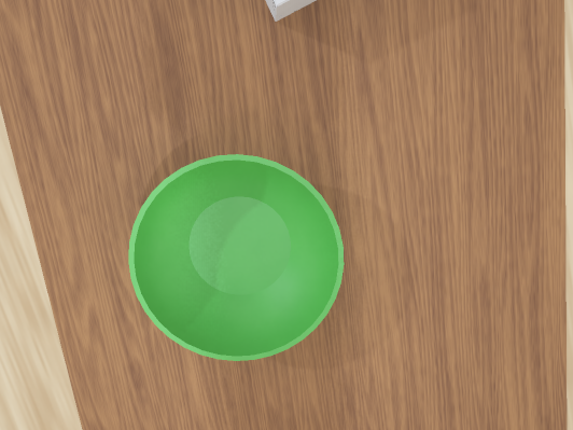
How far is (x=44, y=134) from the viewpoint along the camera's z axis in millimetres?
289

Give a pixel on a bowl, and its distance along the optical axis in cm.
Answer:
(236, 258), 30.4 cm

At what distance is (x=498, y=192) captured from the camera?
1.004ft

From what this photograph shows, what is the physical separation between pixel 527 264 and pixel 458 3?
0.545 feet

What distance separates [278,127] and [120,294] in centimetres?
14.6

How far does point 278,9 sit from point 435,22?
0.097 metres

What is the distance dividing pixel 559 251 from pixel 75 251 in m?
0.307

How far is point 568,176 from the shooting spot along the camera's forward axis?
30.7 cm

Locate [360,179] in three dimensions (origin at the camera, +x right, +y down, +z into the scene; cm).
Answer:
(4.5, -2.2, 30.1)

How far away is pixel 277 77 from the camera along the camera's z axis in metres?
0.287

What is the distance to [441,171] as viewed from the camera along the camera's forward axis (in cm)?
30.2

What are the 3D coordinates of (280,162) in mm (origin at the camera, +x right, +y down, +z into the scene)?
(-4, -32, 297)

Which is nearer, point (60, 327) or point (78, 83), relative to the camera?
point (78, 83)

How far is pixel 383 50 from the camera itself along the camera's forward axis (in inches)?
11.28

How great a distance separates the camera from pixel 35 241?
30.2cm

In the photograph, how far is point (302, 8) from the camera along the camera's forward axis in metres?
0.280

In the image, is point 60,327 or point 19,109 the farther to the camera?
point 60,327
